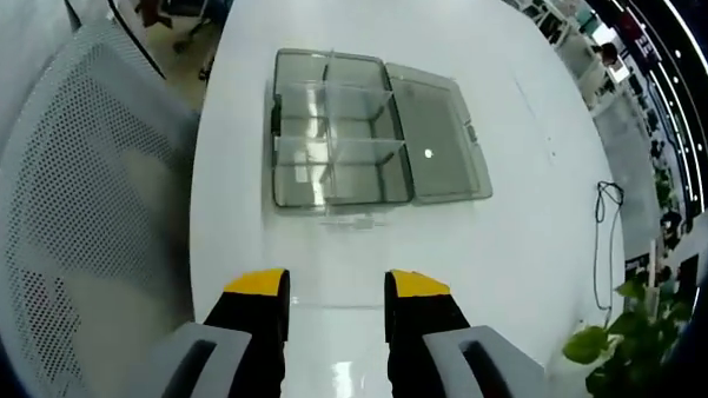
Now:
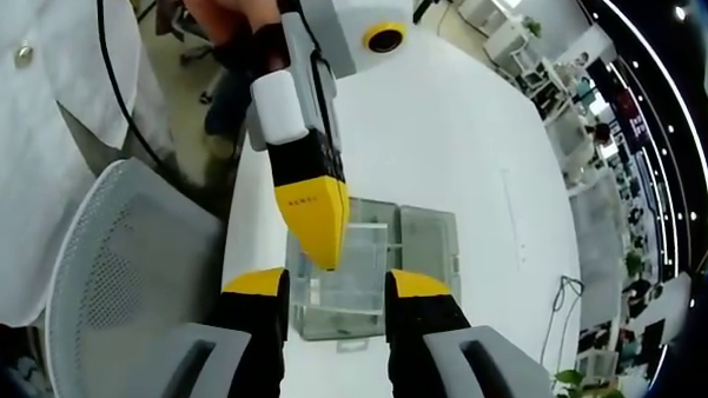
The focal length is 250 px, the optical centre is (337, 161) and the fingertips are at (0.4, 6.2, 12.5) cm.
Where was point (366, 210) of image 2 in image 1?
[344, 64]
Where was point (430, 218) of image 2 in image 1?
[428, 83]
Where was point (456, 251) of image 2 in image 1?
[468, 119]
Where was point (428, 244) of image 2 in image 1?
[431, 113]
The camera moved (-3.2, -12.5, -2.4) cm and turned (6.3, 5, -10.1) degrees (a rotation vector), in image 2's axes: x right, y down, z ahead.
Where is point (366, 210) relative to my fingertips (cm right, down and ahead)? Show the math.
Match in image 1: (344, 64)
Lens distortion: small
With the camera's turn undone = (344, 64) rotated by (-6.3, -5, 10.1) degrees = (336, 95)
Disparity in y = 95 − 210 = -115 px
Pixels from centre = 95 − 161 = -66 px
Depth = (focal length × move down − pixels from centre × move ahead) / disparity = (250 × (-12.5) − (-66) × (-2.4)) / (-115) = (-3125 − 158.4) / (-115) = -3283.4 / (-115) = 28.6 cm
Right of the camera = (x − centre x) × depth / focal length = (366 − 337) × 28.6 / 250 = 3.3 cm
Down from the camera = (y − centre y) × depth / focal length = (210 − 161) × 28.6 / 250 = 5.6 cm
Offset = (right, down, depth) − fingertips = (3.3, 5.6, 28.6) − (0.4, 6.2, 12.5) = (2.9, -0.6, 16.1) cm
Would the fingertips close on that exact spot? no
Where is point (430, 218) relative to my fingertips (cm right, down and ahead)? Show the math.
Match in image 1: (428, 83)
Lens distortion: too large to triangulate
Estimated depth ≈ 33.1 cm
Right of the camera ≈ 13.2 cm
Down from the camera ≈ 8.1 cm
Offset = (right, down, depth) − fingertips = (13.2, 8.1, 33.1) − (0.4, 6.2, 12.5) = (12.8, 1.9, 20.6) cm
Would the fingertips close on that exact spot? no
